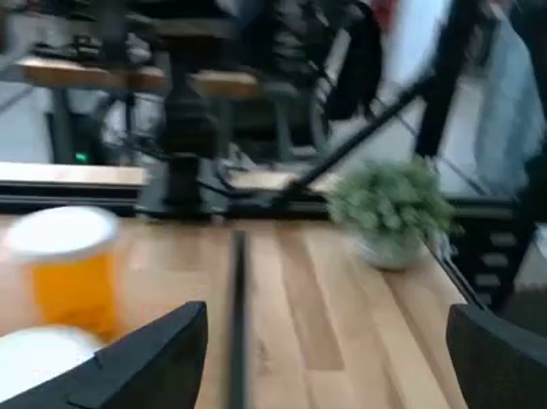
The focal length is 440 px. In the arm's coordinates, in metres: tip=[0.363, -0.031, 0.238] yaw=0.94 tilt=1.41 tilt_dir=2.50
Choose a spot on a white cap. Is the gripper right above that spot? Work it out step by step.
White cap: pixel (63, 233)
Going straight down, the gripper lands: below the image
Gap right in the image ~ -0.118 m
Gap up in the image ~ 0.099 m
Image right, in the arm's axes = (cos(yaw), sin(yaw)) = (cos(0.94), sin(0.94)) = (0.590, 0.808)
Image up, in the arm's axes = (-sin(yaw), cos(yaw)) = (-0.808, 0.590)
Move = gap right * image right + gap up * image up = -0.118 * (0.590, 0.808) + 0.099 * (-0.808, 0.590) = (-0.150, -0.037) m
Target = tip + move = (0.363, -0.031) + (-0.150, -0.037) = (0.213, -0.068) m
Length of the move = sqrt((-0.150)**2 + (-0.037)**2) = 0.154 m
Lined up (within 0.02 m)? 0.154 >= 0.02, so no
